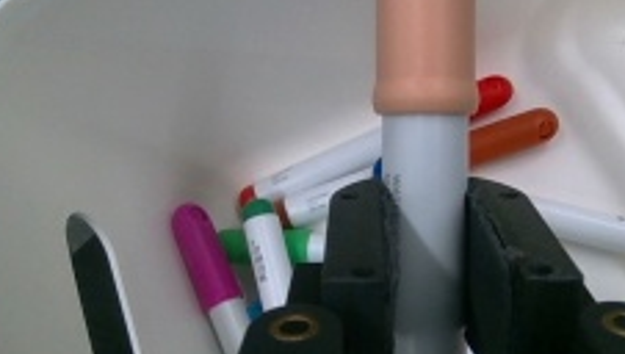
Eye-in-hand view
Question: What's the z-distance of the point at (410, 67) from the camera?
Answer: It's 9.2 cm away.

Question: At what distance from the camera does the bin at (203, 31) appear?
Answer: I'd estimate 21.1 cm.

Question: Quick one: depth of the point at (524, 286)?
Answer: Around 7.0 cm.

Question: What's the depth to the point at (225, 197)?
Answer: Close to 28.3 cm.

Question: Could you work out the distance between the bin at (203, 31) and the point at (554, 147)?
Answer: I'd say 16.0 cm.

